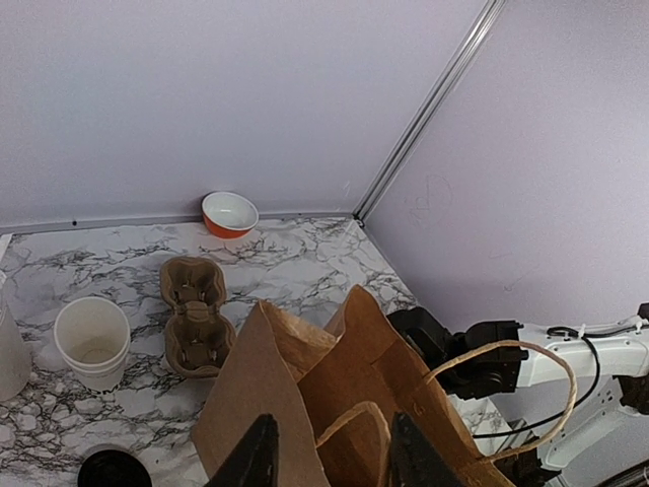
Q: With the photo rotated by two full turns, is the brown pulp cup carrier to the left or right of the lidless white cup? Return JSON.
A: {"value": "right"}
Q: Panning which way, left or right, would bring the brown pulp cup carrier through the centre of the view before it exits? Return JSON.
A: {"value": "left"}
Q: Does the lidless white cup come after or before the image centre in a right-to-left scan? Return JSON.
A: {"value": "after"}
